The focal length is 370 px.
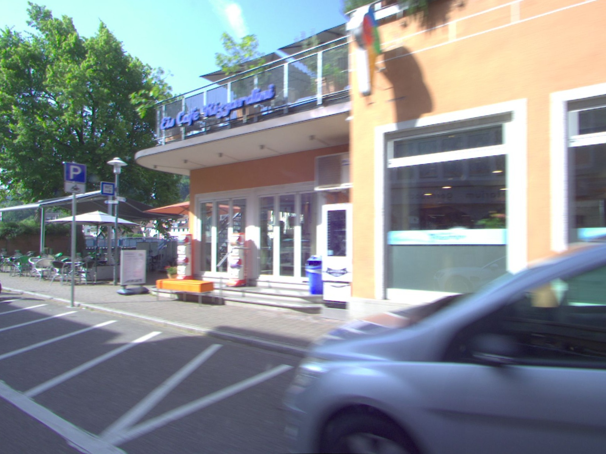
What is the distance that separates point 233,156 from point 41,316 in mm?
5064

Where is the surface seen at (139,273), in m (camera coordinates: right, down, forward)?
(-4.56, 1.25, 10.66)

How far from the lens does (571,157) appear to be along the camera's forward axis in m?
4.39

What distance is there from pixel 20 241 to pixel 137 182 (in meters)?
8.72

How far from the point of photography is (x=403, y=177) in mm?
5992

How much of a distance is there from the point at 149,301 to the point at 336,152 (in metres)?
5.52

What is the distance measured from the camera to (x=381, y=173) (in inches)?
227

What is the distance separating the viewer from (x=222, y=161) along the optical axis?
32.3 feet

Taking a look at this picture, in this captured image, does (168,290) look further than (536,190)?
Yes

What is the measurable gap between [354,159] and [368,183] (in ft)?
1.58

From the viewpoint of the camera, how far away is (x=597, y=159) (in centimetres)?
846

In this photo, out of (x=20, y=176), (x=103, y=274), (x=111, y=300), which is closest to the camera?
(x=111, y=300)

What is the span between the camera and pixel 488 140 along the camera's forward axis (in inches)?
265

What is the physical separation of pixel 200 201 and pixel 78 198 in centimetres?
992

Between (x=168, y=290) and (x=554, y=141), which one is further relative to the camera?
(x=168, y=290)

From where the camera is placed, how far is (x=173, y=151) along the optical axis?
9.29 metres

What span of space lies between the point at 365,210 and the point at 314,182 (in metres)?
2.58

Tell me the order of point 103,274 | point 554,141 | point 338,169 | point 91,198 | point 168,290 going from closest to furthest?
1. point 554,141
2. point 338,169
3. point 168,290
4. point 103,274
5. point 91,198

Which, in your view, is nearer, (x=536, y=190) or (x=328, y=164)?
(x=536, y=190)

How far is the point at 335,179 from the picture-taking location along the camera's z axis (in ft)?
23.9

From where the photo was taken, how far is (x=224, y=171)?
999 centimetres

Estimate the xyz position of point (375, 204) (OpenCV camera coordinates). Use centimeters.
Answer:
(114, -35, 583)

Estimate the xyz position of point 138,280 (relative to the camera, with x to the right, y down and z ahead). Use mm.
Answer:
(-4584, 1433, 10681)
